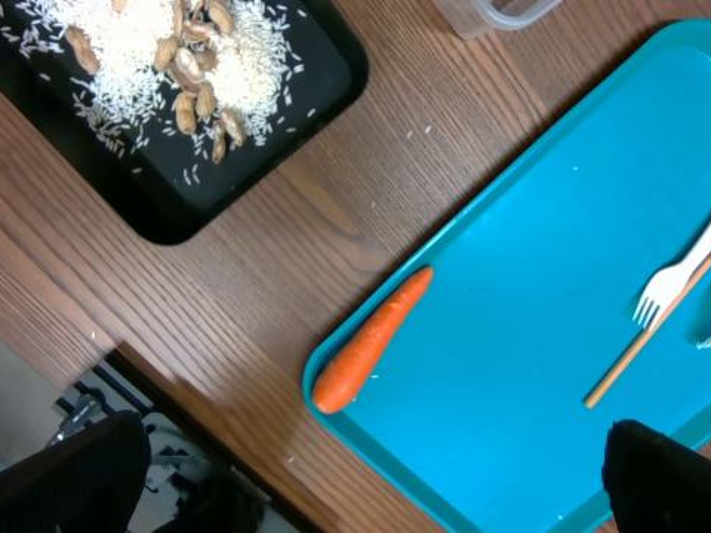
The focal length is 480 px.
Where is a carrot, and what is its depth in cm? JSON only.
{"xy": [341, 379], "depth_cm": 36.0}
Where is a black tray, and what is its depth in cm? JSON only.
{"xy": [163, 206], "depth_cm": 34.2}
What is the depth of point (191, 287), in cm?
35.9
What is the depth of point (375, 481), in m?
0.42
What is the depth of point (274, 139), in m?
0.33
